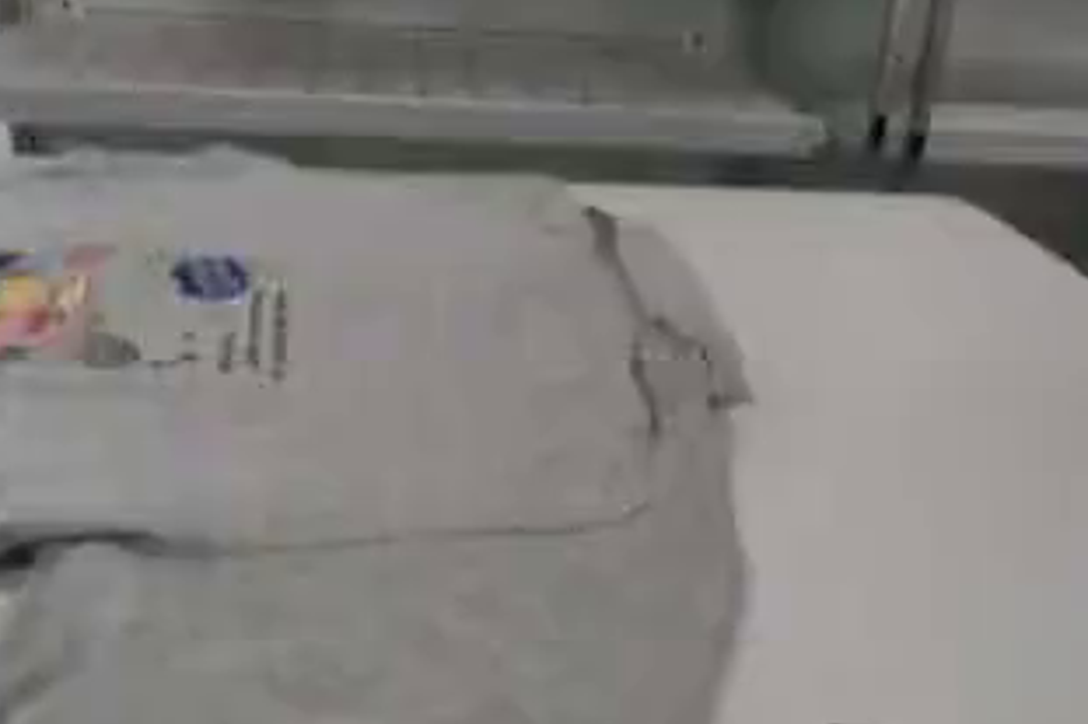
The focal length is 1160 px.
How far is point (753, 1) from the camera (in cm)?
149.1
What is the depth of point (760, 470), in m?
0.39
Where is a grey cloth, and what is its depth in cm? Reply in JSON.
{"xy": [351, 386], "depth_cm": 42.5}
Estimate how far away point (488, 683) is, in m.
0.28
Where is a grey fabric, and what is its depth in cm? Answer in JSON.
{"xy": [516, 659], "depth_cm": 29.0}
